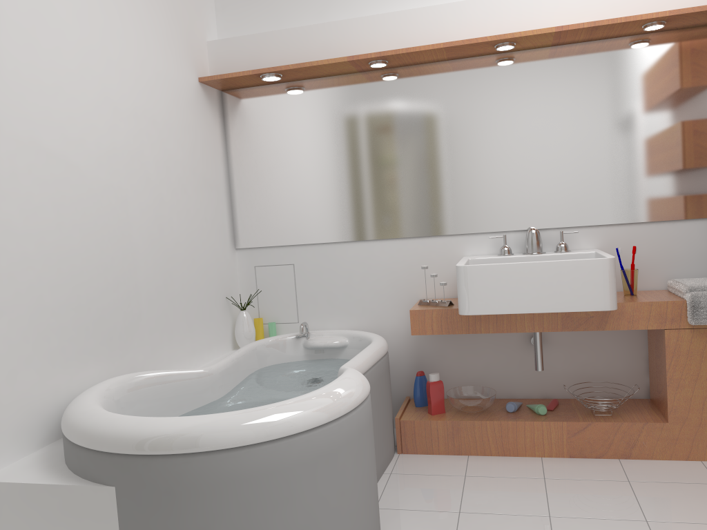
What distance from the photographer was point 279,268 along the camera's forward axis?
3442 mm

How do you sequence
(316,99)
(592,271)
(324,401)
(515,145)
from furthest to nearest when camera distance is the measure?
1. (316,99)
2. (515,145)
3. (592,271)
4. (324,401)

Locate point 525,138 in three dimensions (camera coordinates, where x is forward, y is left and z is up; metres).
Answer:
(3.05, -0.86, 0.63)

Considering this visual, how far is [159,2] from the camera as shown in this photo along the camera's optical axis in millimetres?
2846

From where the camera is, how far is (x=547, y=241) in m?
3.08

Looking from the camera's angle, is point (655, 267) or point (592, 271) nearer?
point (592, 271)

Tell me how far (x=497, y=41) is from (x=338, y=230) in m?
1.23

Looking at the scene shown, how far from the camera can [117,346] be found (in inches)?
94.8

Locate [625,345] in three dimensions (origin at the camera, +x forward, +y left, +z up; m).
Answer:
(3.03, -1.35, -0.40)

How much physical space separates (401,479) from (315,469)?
110cm

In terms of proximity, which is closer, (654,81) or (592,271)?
(592,271)

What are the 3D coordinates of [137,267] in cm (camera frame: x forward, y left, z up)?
(256, 90, -1)

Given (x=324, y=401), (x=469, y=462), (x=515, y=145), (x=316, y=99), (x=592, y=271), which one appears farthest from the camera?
(x=316, y=99)

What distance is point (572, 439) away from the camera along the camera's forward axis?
2.79 metres

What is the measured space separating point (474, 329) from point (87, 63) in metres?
1.97

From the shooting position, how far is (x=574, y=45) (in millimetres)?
2961

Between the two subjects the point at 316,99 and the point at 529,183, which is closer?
the point at 529,183

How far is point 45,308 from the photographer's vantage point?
6.72 ft

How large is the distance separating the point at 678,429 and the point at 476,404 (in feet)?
2.86

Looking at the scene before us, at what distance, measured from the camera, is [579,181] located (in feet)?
9.88

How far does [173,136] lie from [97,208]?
0.70 m

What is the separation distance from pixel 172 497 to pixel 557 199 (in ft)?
7.46

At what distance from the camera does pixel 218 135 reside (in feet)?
11.0
